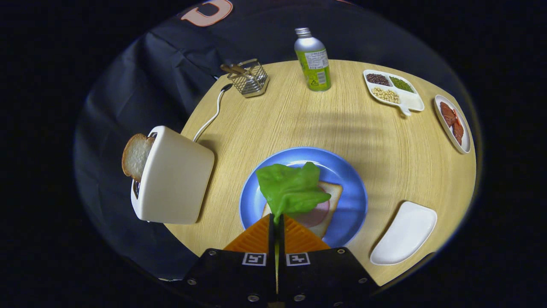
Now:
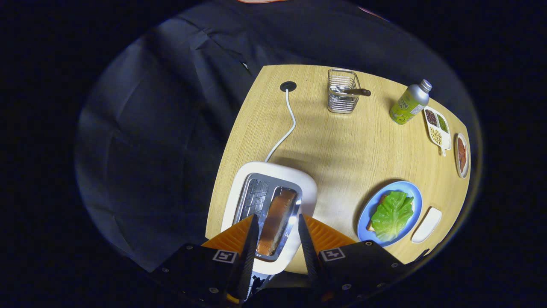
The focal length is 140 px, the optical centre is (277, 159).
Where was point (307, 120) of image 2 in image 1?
[226, 108]
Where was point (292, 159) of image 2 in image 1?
[208, 140]
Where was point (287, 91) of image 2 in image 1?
[222, 91]
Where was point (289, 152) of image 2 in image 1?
[208, 135]
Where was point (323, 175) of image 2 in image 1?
[224, 151]
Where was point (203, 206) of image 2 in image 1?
hidden
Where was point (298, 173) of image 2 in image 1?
[161, 130]
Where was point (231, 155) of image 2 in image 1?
hidden
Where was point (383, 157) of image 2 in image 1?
[289, 125]
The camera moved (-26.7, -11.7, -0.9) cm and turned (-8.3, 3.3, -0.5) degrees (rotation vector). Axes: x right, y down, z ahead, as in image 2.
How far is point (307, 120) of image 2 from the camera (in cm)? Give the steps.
In image 1: (226, 108)
Lens distortion: too large to triangulate
Depth by eye ~ 37.5 cm
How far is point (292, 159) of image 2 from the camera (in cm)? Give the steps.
In image 1: (208, 140)
Lens distortion: too large to triangulate
Depth by eye ~ 36.4 cm
